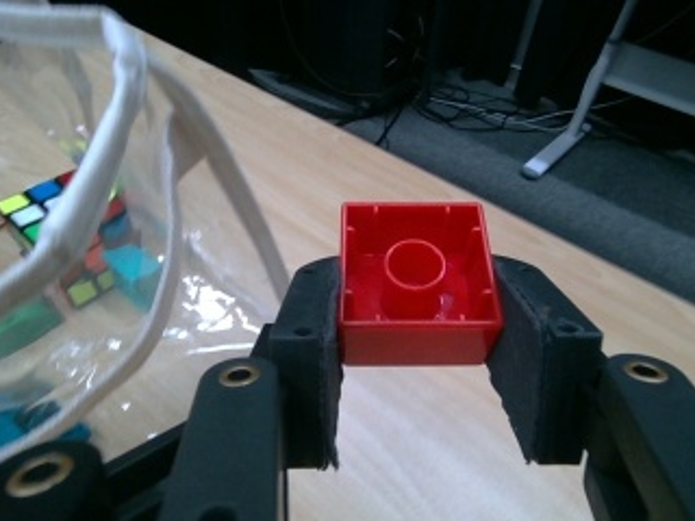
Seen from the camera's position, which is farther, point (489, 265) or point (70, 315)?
point (70, 315)

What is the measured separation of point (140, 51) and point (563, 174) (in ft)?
5.64

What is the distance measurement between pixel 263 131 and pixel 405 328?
0.43 m

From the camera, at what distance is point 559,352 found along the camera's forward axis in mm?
69

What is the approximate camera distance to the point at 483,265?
95 millimetres

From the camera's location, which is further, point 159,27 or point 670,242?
point 159,27

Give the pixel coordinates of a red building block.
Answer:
[415,285]

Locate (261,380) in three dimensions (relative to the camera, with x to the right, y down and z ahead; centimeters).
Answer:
(-1.2, 1.7, 6.7)

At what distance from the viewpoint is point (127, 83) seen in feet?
0.43

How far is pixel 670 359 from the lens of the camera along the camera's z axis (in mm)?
319

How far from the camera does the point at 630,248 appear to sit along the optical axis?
1374mm

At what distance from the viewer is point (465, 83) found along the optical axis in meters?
2.06

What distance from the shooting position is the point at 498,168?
1620mm

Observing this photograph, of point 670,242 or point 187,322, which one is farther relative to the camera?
point 670,242

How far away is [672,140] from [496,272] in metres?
2.15

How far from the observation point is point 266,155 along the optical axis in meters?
0.46

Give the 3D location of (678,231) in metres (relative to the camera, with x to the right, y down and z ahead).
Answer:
(1.061, -0.094, 1.444)

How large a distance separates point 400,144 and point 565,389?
1.68 metres
